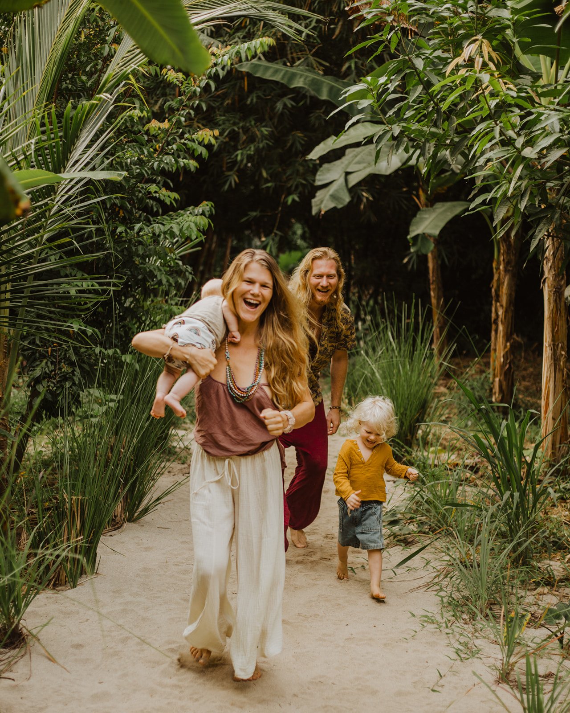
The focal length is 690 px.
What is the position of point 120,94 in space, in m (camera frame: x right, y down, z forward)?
(-1.14, -1.82, 4.79)

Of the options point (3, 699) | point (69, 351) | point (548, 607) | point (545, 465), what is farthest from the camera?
point (545, 465)

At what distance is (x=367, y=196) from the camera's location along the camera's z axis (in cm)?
823

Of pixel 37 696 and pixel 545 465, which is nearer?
pixel 37 696

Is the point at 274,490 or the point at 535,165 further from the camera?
the point at 535,165

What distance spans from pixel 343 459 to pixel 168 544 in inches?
53.0

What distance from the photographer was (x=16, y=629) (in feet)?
9.71

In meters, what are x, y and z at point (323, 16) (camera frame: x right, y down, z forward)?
(0.43, -3.71, 7.54)

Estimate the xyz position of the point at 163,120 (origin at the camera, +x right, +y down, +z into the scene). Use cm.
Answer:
(-134, -261, 763)

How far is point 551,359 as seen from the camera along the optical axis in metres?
5.08

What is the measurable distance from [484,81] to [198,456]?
2.12m

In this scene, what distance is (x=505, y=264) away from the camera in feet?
20.7

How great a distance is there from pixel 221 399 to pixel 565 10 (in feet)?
8.45

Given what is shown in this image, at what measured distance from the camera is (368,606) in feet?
12.1

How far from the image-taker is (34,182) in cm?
241

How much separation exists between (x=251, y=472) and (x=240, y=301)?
70 centimetres

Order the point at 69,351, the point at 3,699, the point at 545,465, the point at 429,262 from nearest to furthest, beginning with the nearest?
the point at 3,699
the point at 69,351
the point at 545,465
the point at 429,262

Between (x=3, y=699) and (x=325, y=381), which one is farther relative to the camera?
(x=325, y=381)

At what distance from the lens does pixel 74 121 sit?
3199mm

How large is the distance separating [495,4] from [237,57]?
14.5 ft

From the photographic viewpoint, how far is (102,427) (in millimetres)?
3797

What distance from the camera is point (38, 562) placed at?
3.58m

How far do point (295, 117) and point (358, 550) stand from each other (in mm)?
5991
